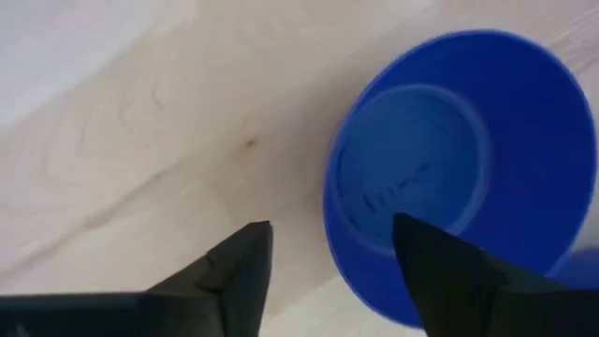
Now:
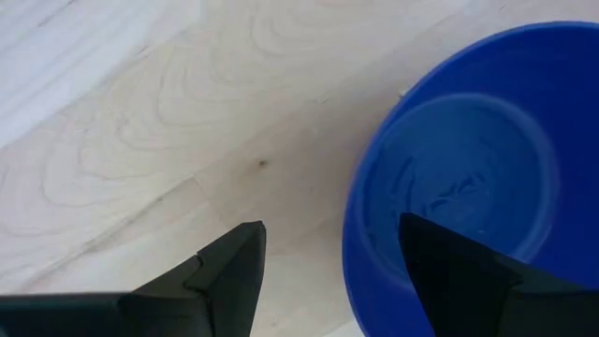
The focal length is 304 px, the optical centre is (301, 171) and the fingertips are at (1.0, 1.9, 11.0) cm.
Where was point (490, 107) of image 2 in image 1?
[439, 96]
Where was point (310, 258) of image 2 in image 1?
[295, 227]
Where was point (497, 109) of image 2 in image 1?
[444, 98]
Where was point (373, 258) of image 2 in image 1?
[350, 224]
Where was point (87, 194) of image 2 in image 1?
[88, 173]
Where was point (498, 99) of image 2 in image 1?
[447, 89]
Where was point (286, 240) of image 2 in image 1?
[275, 211]
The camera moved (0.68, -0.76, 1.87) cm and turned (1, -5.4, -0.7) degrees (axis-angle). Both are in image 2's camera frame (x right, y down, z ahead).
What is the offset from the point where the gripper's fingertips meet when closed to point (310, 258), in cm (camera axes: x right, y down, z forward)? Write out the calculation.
Match in image 1: (295, 227)
Lens distortion: small
Corrected for the turn = (295, 227) rotated by (-1, 5.4, 0.7) degrees = (323, 233)
Shift in y = 233 - 258 = -25 px
Pixels from centre = 233 - 171 = 62 px
Depth = (focal length * move down - pixels from centre * move ahead) / shift = (304 * (-0.76) - 62 * 1.87) / (-25) = (-231.04 - 115.94) / (-25) = -346.98 / (-25) = 13.9 cm
Right of the camera = (x - centre x) * depth / focal length = (310 - 301) * 13.9 / 304 = 0.4 cm
Down from the camera = (y - centre y) * depth / focal length = (258 - 171) * 13.9 / 304 = 4.0 cm
Offset = (right, down, depth) - fingertips = (0.4, 4.0, 13.9) - (1.0, 1.9, 11.0) = (-0.6, 2.1, 2.9) cm
Would closing now pinch that exact spot? no
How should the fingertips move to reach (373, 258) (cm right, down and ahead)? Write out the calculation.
Match in image 1: (350, 224)
Lens distortion: small
Corrected for the turn = (350, 224) rotated by (-1, 5.4, 0.7) degrees = (379, 231)
Shift in y = 231 - 258 = -27 px
Pixels from centre = 231 - 171 = 60 px
Depth = (focal length * move down - pixels from centre * move ahead) / shift = (304 * (-0.76) - 60 * 1.87) / (-27) = (-231.04 - 112.2) / (-27) = -343.24 / (-27) = 12.7 cm
Right of the camera = (x - centre x) * depth / focal length = (373 - 301) * 12.7 / 304 = 3.0 cm
Down from the camera = (y - centre y) * depth / focal length = (258 - 171) * 12.7 / 304 = 3.6 cm
Offset = (right, down, depth) - fingertips = (3.0, 3.6, 12.7) - (1.0, 1.9, 11.0) = (2.0, 1.7, 1.7) cm
Would closing now pinch that exact spot? no
